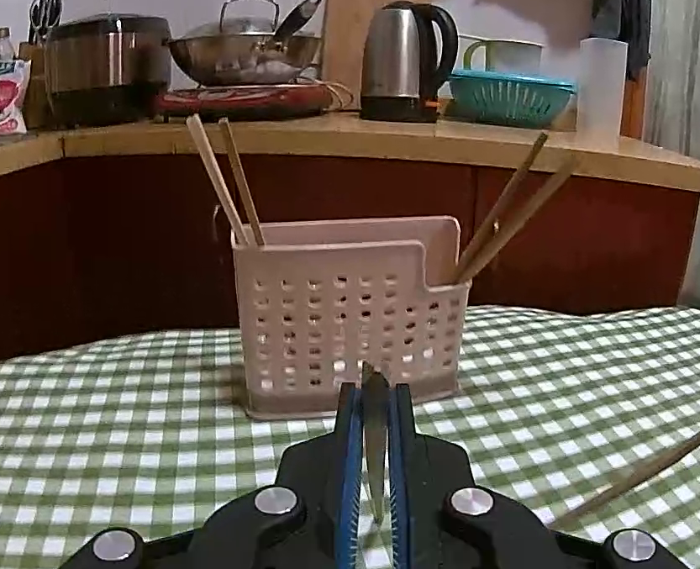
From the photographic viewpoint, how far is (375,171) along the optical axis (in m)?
0.748

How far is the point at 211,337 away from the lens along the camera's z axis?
21.47 inches

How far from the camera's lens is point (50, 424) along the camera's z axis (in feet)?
1.227

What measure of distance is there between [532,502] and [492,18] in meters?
1.161

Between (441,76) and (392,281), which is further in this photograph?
(441,76)

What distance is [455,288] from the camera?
40.1 cm

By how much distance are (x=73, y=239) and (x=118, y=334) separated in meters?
0.204

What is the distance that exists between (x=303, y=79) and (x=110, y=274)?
56.9cm

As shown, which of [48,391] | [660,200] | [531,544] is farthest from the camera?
[660,200]

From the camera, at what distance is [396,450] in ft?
0.326

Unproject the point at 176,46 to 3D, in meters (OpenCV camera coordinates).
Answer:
(-0.346, -0.464, 0.904)

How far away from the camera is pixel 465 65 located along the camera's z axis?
0.989 m

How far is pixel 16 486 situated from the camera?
30.1 centimetres

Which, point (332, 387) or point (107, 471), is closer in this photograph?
point (107, 471)

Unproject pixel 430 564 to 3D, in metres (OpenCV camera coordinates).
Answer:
(0.012, 0.042, 0.069)

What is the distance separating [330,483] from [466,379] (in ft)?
1.305

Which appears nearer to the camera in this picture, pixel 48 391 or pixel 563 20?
pixel 48 391

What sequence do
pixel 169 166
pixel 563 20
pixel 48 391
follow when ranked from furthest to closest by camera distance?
pixel 563 20, pixel 169 166, pixel 48 391

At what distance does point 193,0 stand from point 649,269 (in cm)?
127.8

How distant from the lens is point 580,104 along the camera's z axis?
0.990 m

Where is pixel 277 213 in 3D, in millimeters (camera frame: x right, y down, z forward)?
(-113, -110, 799)

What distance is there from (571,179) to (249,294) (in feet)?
1.775

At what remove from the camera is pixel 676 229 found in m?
0.696
